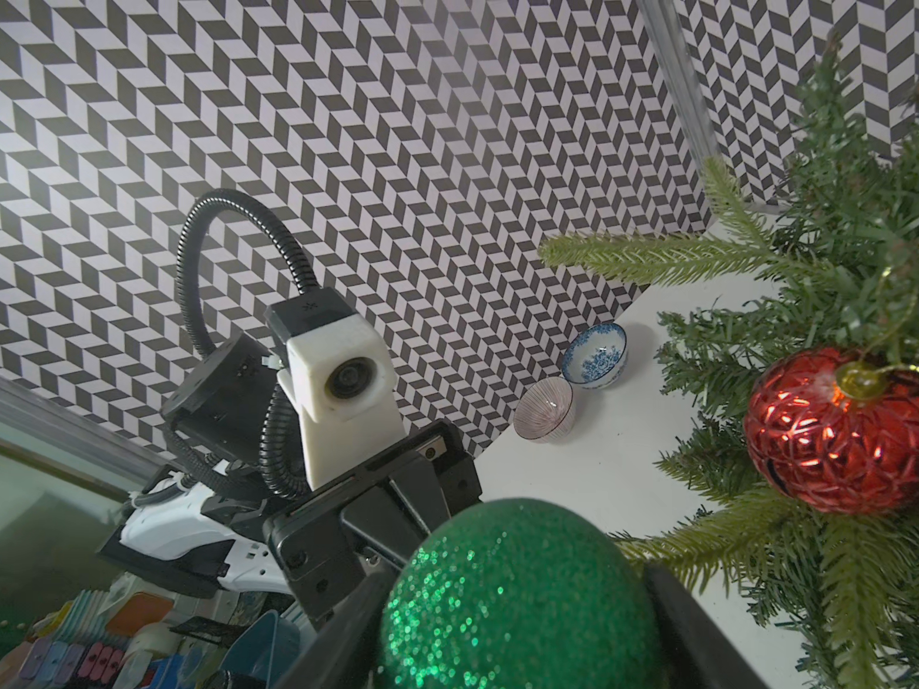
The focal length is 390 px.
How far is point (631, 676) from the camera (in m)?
0.06
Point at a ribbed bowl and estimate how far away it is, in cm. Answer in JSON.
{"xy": [544, 409], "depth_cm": 68.8}
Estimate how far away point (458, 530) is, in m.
0.08
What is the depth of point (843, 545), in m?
0.15
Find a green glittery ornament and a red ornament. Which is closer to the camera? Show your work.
Green glittery ornament: pixel (517, 615), depth ≈ 6.4 cm
Red ornament: pixel (850, 449), depth ≈ 12.1 cm
Compare the depths: 6.4 < 12.1
Closer to the camera: green glittery ornament
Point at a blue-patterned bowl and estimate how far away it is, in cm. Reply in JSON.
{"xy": [596, 353], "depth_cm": 70.7}
